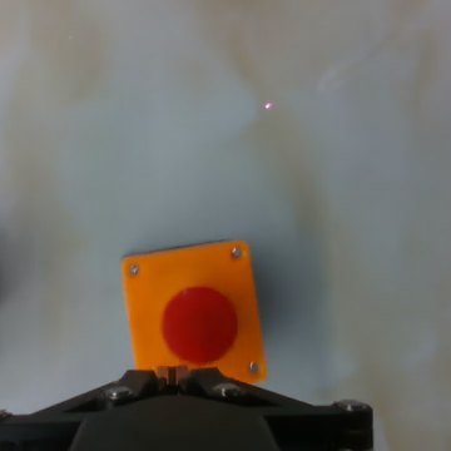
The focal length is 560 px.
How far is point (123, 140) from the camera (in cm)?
37.1
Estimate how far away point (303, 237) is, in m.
0.38
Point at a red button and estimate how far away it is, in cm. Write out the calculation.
Position in the image: (199, 317)
Opposite edges: (163, 325), (237, 325)
Size in pixels = 237 - 163 = 74 px
Real size ≈ 3.8 cm
Distance from the camera = focal length × real size / size in pixels = 560 × 3.8 / 74 = 28.8 cm
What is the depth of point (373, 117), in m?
0.39
